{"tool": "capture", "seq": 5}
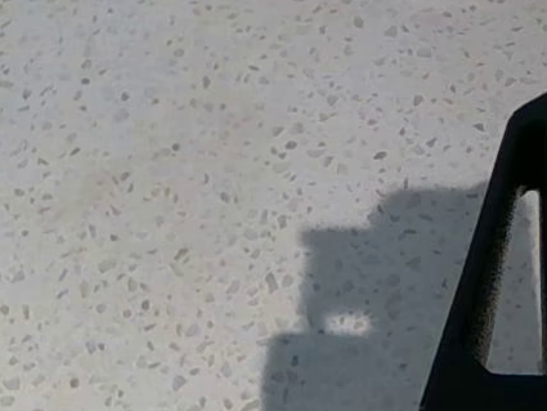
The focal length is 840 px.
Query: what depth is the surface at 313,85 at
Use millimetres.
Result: 293 millimeters.
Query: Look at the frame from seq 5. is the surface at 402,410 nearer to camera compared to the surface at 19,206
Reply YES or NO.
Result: YES.
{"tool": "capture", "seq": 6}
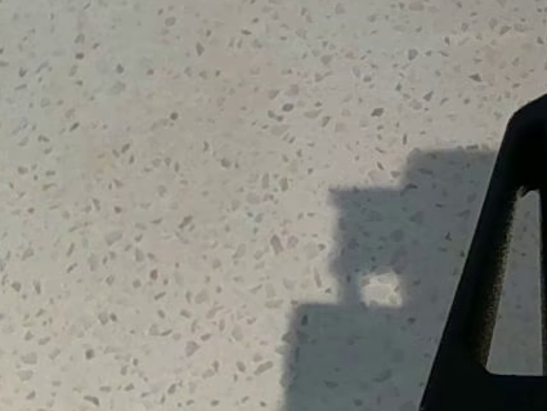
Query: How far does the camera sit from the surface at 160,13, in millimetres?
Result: Looks like 307 millimeters.
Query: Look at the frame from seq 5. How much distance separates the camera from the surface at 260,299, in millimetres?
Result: I'd estimate 271 millimeters.
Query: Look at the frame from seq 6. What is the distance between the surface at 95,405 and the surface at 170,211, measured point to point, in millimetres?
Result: Roughly 61 millimeters in a straight line.
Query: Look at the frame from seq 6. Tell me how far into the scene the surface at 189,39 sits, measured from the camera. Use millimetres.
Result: I'd say 301 millimeters.
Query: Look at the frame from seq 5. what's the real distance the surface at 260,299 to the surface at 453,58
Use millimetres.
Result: Somewhere around 104 millimeters.
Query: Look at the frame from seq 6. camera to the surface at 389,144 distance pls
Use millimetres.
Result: Approximately 272 millimeters.
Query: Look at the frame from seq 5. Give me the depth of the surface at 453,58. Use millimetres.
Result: Around 286 millimeters.
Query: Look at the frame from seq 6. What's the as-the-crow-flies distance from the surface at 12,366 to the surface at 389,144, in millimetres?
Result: The distance is about 132 millimeters.
